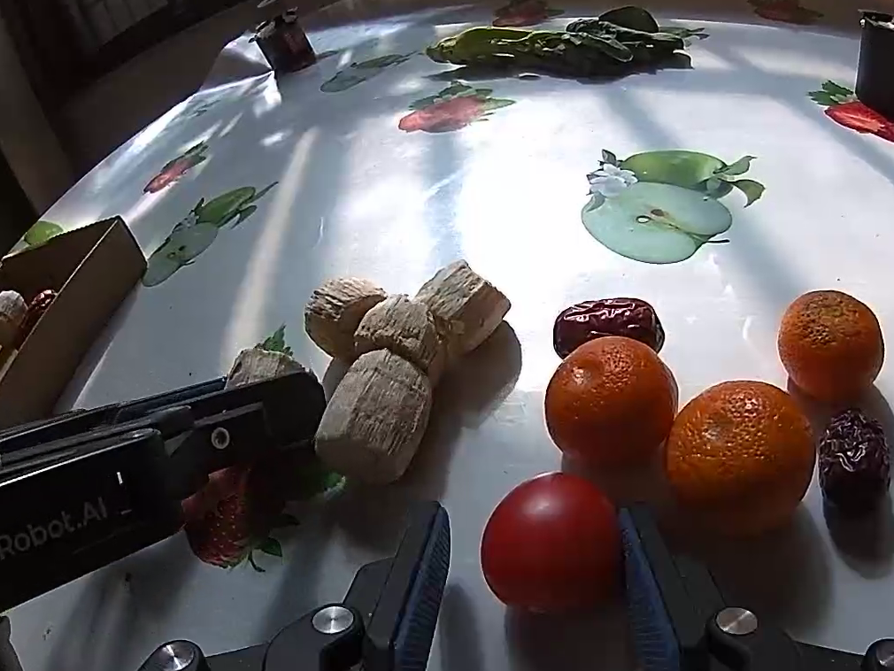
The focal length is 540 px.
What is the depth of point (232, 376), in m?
0.150
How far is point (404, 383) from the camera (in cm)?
14.3
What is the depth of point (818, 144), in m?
0.236
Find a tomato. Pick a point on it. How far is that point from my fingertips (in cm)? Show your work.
Where the fingertips would meet: pixel (532, 524), depth ≈ 12.9 cm
Tomato: pixel (551, 543), depth ≈ 10.6 cm
Forward = object depth - fingertip depth = 10.6 - 12.9 = -2.3 cm
Right of the fingertips ≈ 0.4 cm
Down from the fingertips ≈ -0.2 cm
Distance = sqrt(forward^2 + right^2 + down^2) = sqrt((-2.3)^2 + 0.4^2 + (-0.2)^2) = 2.3 cm
